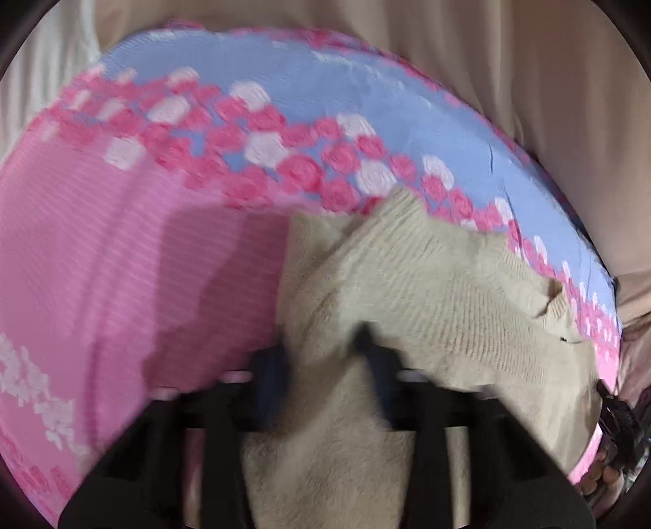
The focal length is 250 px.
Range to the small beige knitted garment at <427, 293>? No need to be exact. 0.14 m.
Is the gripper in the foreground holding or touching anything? Its jaws are apart over the knitted fabric, and it isn't clear whether they touch it.
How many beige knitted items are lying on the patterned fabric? There is one beige knitted item.
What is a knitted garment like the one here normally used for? Wearing to keep warm
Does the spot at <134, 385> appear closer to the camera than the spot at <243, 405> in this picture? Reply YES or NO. NO.
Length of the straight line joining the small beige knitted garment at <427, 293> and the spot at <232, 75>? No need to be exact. 0.26 m.
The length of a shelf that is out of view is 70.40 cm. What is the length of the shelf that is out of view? 70.40 cm
